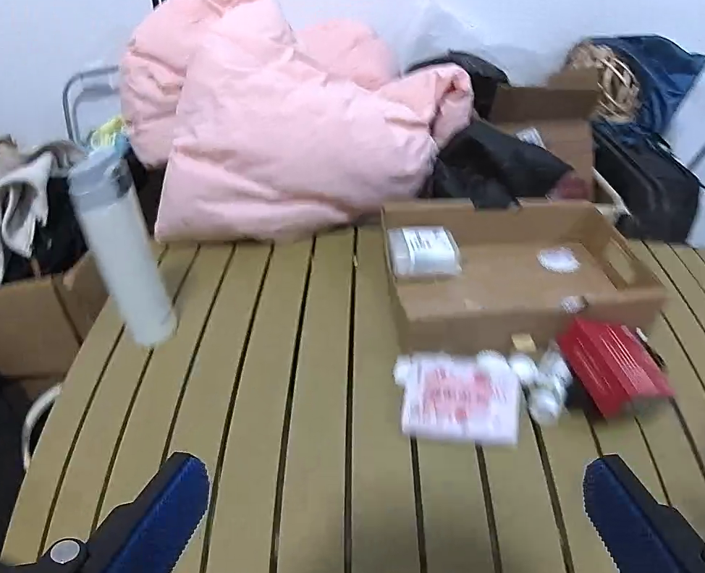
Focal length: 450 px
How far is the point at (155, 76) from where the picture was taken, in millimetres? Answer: 615
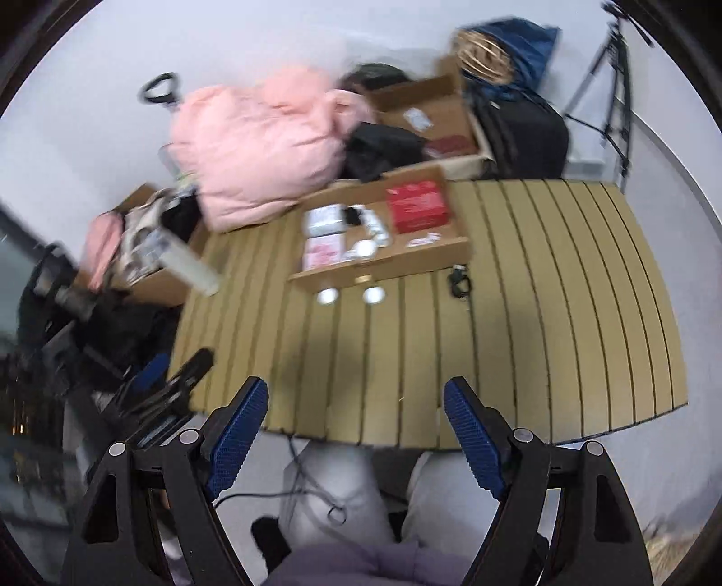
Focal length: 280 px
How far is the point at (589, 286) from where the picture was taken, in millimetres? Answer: 357
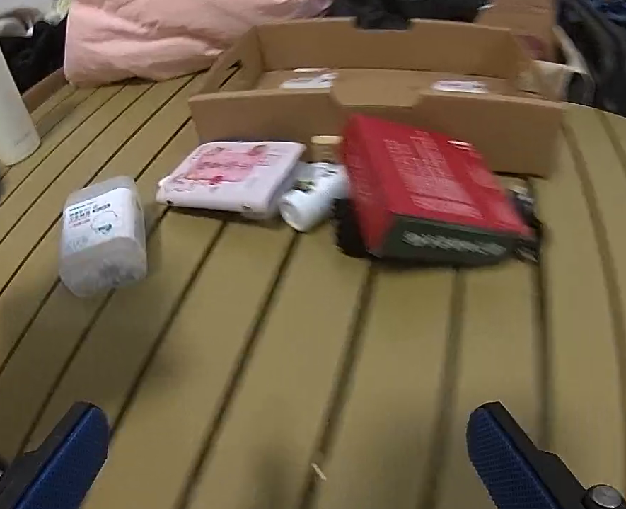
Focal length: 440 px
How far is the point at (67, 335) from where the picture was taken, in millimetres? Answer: 264
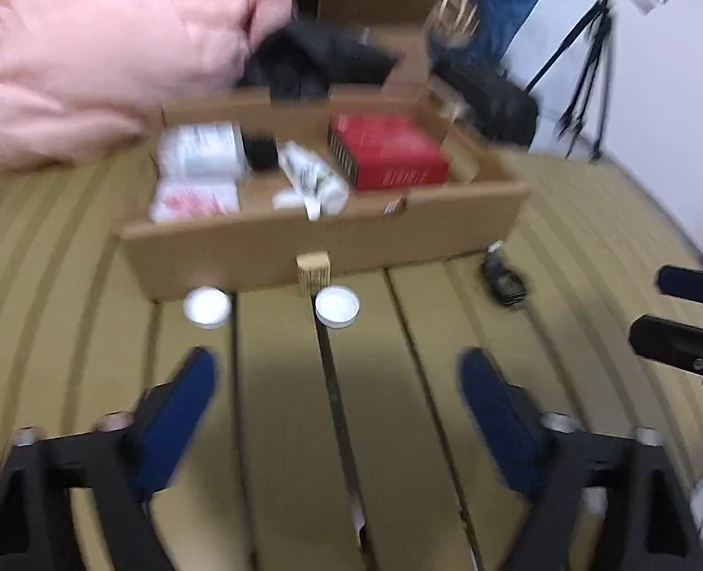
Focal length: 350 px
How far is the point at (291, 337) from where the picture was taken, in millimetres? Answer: 224
